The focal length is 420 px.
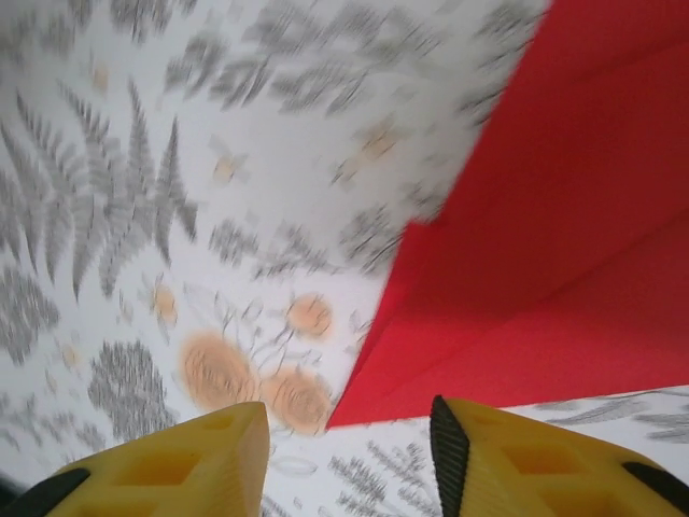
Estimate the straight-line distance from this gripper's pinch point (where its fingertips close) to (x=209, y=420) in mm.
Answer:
31

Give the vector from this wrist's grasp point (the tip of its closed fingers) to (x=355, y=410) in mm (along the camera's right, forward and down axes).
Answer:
(2, 70, 24)

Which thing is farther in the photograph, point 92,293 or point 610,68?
point 92,293

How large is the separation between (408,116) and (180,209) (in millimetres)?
102

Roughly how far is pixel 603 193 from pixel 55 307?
25.2 centimetres

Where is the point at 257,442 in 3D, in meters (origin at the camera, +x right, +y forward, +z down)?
(-0.018, 0.084, 0.037)

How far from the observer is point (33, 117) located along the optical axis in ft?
0.65

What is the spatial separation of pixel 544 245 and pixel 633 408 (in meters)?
0.06

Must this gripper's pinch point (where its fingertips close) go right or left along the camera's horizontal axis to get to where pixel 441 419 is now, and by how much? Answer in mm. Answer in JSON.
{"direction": "right", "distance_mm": 18}

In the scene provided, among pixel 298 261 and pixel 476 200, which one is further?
pixel 298 261

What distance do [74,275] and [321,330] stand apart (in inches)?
5.36

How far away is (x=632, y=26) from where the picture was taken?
0.11 metres

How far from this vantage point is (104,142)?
0.18 meters

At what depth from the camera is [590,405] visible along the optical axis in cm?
13.2

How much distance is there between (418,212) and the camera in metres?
0.14

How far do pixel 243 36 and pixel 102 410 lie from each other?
0.654 ft

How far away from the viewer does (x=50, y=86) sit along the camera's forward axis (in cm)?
19.0

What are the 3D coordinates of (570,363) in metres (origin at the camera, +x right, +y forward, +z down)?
(0.070, 0.131, 0.033)

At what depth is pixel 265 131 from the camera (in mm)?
155

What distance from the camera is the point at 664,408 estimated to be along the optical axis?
0.12 meters

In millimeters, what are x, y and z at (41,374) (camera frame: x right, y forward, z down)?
(-173, 235, 66)

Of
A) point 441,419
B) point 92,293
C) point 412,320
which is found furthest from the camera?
point 92,293

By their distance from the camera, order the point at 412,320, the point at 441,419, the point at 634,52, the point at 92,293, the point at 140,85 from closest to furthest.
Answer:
the point at 441,419 < the point at 634,52 < the point at 412,320 < the point at 140,85 < the point at 92,293

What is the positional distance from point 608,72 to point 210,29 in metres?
0.13

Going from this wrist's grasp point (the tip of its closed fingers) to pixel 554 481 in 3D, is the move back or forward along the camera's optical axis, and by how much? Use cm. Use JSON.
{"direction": "back", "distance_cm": 3.5}

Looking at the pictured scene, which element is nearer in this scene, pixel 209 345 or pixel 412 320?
pixel 412 320

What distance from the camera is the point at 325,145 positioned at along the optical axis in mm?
148
